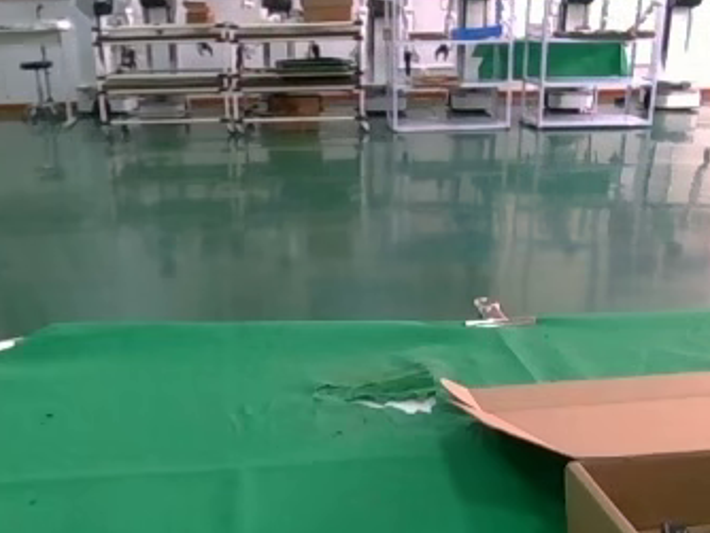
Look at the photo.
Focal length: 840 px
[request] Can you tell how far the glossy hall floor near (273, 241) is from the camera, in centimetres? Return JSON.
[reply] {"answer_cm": 332.6}
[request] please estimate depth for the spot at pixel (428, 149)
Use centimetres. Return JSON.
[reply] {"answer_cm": 475.5}
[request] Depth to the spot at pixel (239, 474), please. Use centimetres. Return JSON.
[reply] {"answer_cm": 59.4}
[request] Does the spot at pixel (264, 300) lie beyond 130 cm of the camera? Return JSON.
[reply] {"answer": true}
